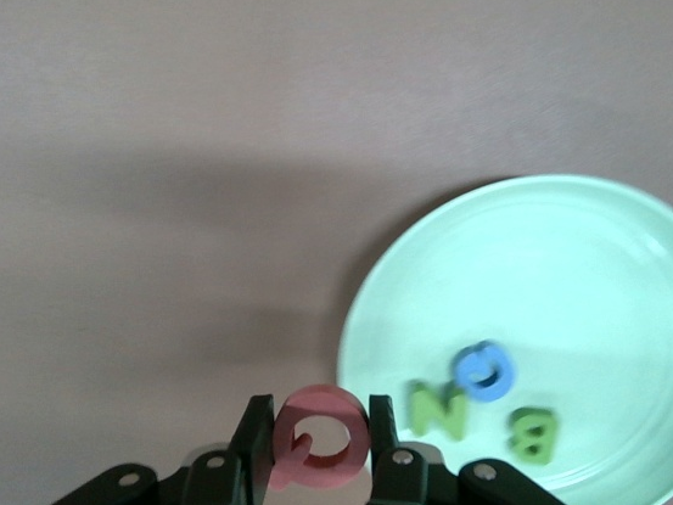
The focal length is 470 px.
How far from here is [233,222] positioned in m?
0.251

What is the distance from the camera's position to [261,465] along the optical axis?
13.6cm

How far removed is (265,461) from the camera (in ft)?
0.467

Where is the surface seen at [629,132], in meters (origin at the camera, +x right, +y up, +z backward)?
(0.147, 0.060, -0.229)

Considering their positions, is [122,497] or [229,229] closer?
[122,497]

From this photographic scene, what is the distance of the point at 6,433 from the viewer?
283mm

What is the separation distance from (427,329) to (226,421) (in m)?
0.127

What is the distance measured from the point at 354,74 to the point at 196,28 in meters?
0.081

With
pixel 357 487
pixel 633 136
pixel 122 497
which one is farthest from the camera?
pixel 357 487

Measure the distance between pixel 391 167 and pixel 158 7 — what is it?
139 mm

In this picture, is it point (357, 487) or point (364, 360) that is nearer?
point (364, 360)

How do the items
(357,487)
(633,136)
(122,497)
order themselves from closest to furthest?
(122,497)
(633,136)
(357,487)

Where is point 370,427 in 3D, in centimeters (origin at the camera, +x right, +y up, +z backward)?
(1.0, -5.0, -13.4)

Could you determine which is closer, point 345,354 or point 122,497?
point 122,497

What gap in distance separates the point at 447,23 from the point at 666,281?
17.0 centimetres

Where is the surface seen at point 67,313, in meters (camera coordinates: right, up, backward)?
(-0.150, -0.034, -0.266)

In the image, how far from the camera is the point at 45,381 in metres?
0.275

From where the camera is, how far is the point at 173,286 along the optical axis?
26.0 centimetres

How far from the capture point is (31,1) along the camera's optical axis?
0.771 feet

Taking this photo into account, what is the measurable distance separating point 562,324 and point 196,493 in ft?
0.680

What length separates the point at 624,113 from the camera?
228 mm

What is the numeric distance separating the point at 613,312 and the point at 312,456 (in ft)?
0.590

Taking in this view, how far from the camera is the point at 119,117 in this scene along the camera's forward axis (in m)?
0.244
